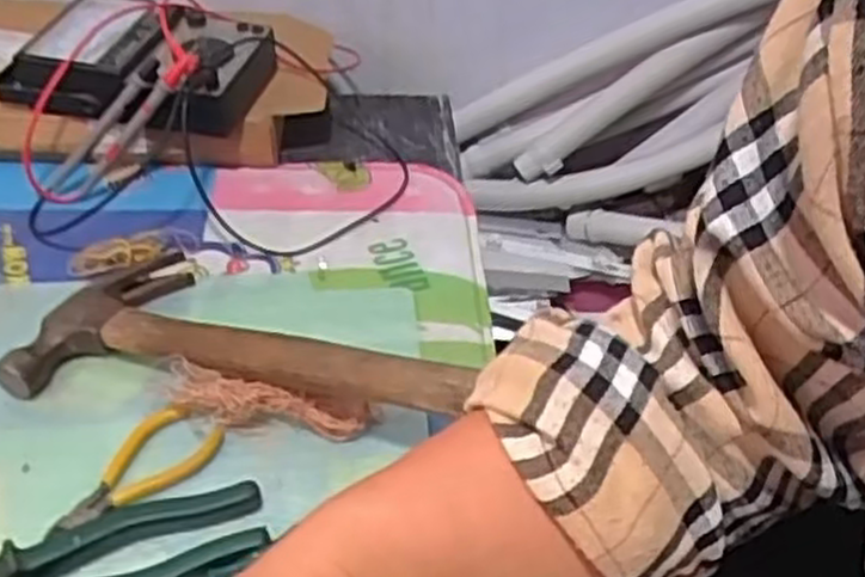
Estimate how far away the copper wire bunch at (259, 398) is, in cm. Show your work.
Edge pixels: (170, 384), (364, 431)
Actual span ≈ 11.9 cm
Apparent span = √((364 − 170)² + (431 − 384)²) = 200 px
Focal length ≈ 950 px
Depth = focal length × actual span / apparent span = 950 × 11.9 / 200 = 56.5 cm
